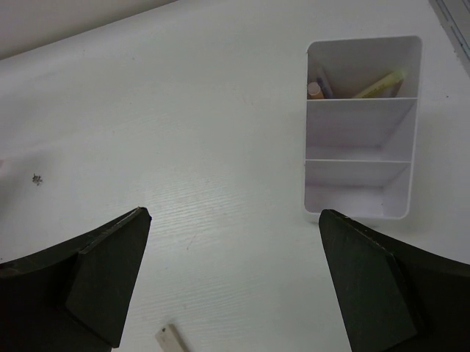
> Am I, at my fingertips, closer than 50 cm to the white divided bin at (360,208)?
Yes.
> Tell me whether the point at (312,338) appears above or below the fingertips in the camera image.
Below.
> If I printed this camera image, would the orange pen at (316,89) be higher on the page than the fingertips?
Yes.
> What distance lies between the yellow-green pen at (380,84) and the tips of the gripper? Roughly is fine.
Around 23 cm.
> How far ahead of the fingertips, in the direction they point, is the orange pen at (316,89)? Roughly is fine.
Around 15 cm.
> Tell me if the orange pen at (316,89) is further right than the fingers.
Yes.
